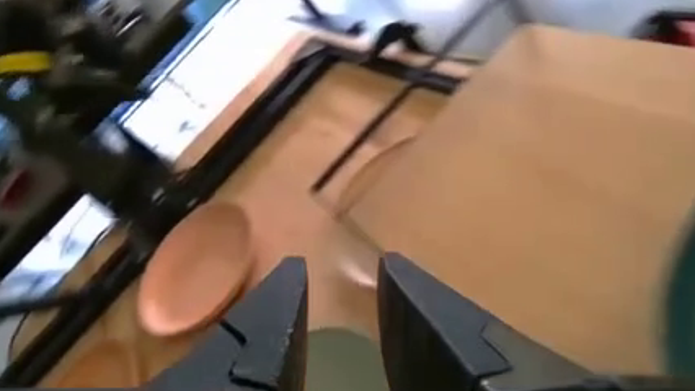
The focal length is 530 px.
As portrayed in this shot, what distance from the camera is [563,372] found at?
0.06m

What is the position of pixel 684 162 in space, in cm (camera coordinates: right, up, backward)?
(16.6, 1.7, -28.0)

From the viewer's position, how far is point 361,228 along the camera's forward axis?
1.225 ft

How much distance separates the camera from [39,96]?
1.383ft

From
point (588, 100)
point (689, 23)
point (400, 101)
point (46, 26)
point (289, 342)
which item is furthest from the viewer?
point (689, 23)

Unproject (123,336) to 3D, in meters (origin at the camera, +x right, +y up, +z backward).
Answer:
(-0.312, -0.197, -0.706)

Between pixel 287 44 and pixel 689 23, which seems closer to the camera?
pixel 287 44

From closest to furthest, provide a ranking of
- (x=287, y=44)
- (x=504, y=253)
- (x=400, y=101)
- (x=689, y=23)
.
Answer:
(x=504, y=253) < (x=400, y=101) < (x=287, y=44) < (x=689, y=23)

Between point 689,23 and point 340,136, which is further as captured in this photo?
point 689,23

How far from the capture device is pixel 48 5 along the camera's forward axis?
0.40 metres

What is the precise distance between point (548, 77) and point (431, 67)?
31.5cm

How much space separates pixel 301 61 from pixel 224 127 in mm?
172

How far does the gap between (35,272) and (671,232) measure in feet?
3.44

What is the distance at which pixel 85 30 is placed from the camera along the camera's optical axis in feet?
1.51

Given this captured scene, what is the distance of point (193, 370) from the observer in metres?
0.06

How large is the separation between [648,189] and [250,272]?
0.46 meters

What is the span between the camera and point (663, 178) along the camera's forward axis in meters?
0.28

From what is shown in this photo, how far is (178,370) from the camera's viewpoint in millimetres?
59

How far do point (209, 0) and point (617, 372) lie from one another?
11.891ft

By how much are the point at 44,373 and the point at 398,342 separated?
0.85 metres

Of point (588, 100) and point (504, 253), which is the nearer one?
point (504, 253)

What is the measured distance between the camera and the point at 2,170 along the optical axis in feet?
3.79

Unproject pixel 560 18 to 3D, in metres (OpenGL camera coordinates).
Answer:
(0.747, 0.629, -1.945)
